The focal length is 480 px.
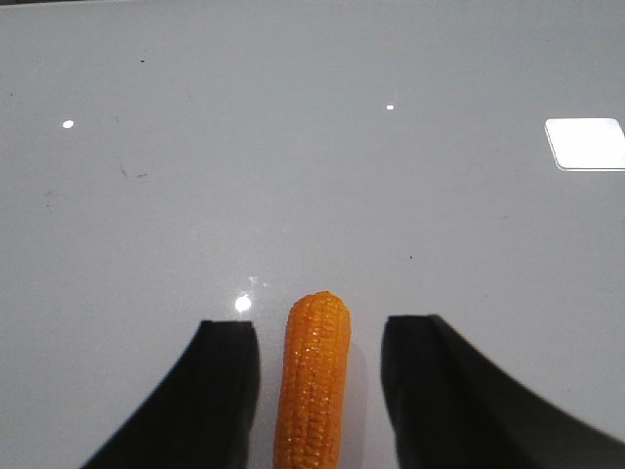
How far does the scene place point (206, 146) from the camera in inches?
20.32

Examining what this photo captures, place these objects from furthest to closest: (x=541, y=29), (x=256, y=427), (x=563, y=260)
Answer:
(x=541, y=29)
(x=563, y=260)
(x=256, y=427)

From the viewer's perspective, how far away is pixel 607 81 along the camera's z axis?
531 millimetres

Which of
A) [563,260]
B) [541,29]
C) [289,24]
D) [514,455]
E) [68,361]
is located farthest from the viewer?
[289,24]

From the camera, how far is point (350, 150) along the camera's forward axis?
1.611 ft

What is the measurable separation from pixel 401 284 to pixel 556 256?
0.416 feet

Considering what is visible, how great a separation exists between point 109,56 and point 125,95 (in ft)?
0.343

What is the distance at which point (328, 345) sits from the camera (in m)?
0.310

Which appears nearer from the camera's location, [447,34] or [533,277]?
[533,277]

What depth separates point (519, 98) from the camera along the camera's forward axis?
525mm

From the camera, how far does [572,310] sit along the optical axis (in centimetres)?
35.9

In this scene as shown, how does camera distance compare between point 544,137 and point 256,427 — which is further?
point 544,137

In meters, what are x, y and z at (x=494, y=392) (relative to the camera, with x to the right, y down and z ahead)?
(0.034, 0.031, 0.088)

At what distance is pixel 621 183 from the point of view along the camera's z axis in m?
0.435

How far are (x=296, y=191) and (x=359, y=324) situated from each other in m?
0.152

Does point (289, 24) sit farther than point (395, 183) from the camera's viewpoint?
Yes

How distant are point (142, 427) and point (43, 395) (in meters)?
0.324

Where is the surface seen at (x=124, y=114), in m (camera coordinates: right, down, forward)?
(-0.216, -0.126, 0.564)

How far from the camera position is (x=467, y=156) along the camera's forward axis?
0.472 metres

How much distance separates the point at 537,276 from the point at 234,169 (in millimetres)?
293

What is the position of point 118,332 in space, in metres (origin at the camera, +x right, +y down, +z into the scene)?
(-0.147, 0.085, 0.374)

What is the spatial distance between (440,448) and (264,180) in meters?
0.407

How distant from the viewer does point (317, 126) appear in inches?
20.51
